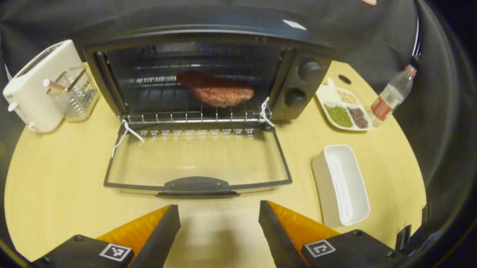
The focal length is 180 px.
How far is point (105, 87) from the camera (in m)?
0.227
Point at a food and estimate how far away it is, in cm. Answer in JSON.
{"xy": [222, 92], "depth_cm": 28.2}
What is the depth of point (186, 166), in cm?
28.6
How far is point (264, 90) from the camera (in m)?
0.283
